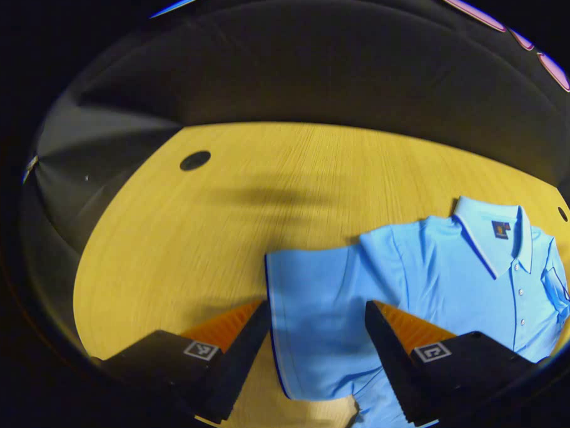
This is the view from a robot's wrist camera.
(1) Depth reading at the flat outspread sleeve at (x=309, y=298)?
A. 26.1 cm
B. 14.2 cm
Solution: B
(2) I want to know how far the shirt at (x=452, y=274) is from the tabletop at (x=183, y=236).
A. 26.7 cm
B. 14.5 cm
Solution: A
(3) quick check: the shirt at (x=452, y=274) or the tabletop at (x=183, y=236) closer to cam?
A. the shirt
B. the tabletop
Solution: A
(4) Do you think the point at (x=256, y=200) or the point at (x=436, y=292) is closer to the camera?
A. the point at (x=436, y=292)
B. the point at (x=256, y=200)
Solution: A
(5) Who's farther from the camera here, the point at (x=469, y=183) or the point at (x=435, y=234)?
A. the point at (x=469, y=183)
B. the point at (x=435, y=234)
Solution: A
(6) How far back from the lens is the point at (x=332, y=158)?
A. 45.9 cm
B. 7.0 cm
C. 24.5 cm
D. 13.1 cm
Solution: C
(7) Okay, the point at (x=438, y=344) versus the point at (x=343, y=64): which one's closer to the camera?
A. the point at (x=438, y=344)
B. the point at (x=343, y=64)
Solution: A
